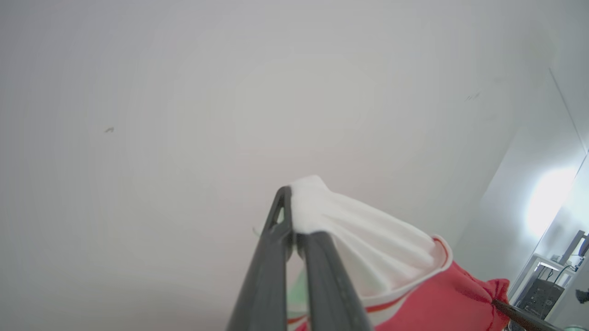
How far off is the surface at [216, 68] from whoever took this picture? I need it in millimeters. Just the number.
324
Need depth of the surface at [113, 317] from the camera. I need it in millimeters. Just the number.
315
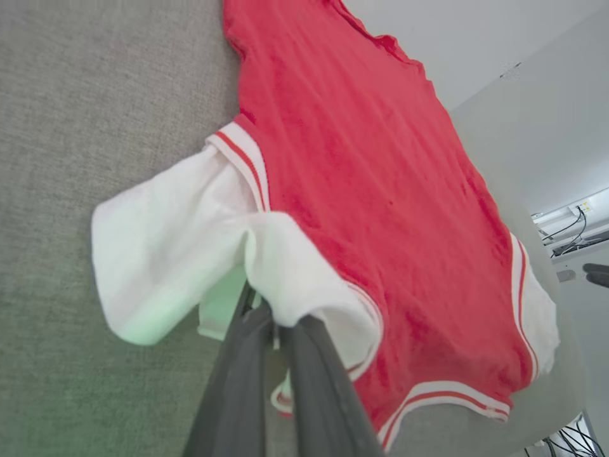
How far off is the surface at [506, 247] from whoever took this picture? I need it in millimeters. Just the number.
329
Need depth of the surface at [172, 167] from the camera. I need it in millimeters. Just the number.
123
